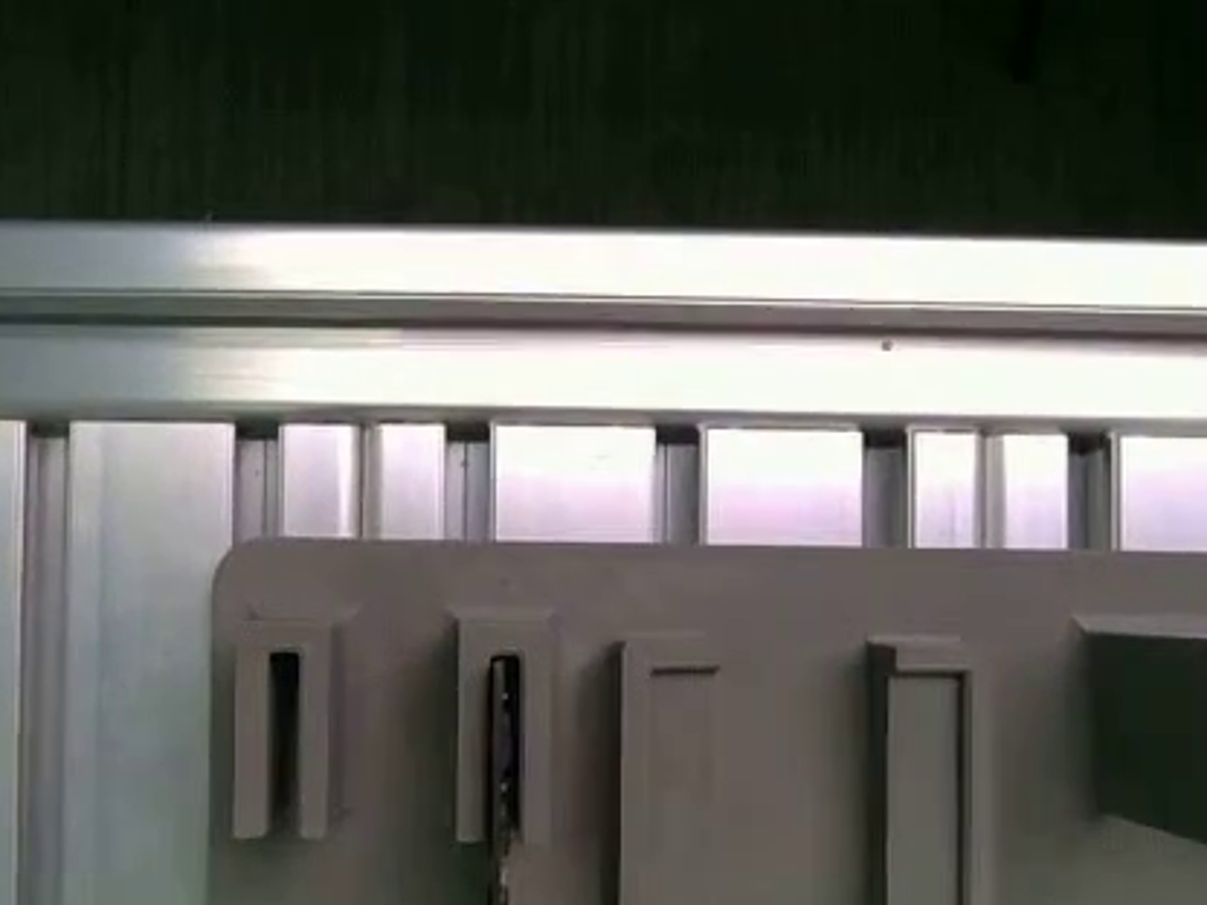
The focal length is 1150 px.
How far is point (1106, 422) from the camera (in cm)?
21.9
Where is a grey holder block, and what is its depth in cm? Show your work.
Position in the image: (929, 715)
Opposite edges: (874, 811), (990, 809)
Size in pixels = √((990 - 874)² + (811 - 809)²) = 116 px
Physical size ≈ 1.9 cm
Depth = focal length · physical size / size in pixels = 1150 · 1.9 / 116 = 18.8 cm
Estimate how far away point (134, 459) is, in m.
0.215
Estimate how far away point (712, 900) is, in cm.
20.1
